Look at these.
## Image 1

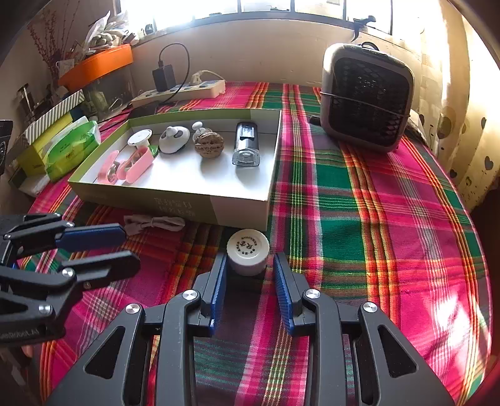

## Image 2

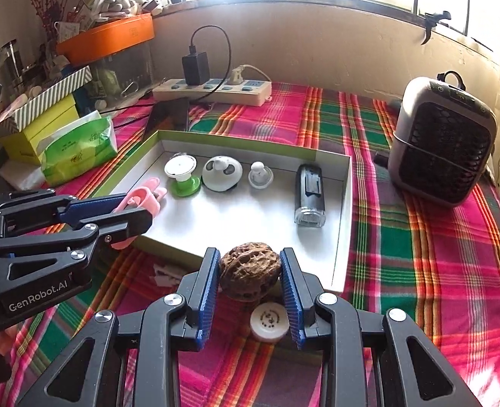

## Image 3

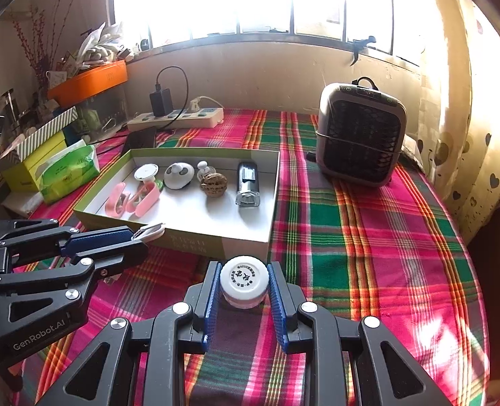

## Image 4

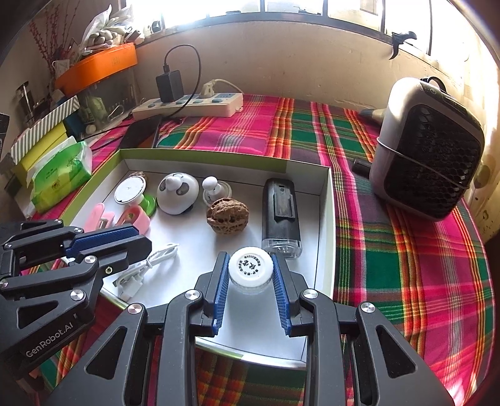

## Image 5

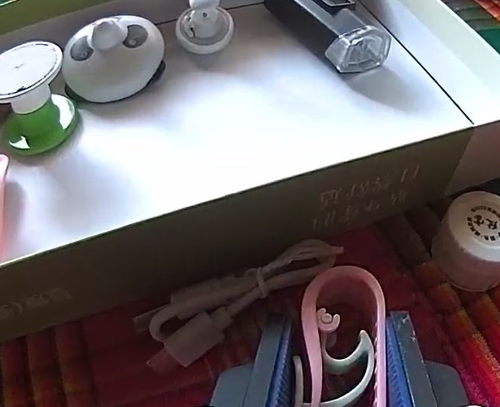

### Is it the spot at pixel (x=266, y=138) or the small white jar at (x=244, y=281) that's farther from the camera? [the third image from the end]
spot at pixel (x=266, y=138)

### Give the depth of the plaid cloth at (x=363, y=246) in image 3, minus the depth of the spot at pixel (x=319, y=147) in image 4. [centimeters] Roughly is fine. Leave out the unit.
-4

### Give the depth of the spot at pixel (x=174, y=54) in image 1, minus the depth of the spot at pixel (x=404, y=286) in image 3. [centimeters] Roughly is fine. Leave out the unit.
26

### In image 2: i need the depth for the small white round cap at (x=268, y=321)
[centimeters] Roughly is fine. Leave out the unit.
14

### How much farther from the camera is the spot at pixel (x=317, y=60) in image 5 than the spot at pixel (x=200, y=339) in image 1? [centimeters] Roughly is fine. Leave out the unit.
11

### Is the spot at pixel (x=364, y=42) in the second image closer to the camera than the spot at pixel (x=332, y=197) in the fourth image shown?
no

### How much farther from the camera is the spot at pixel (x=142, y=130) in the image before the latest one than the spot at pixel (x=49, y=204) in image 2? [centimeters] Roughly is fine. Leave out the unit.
17

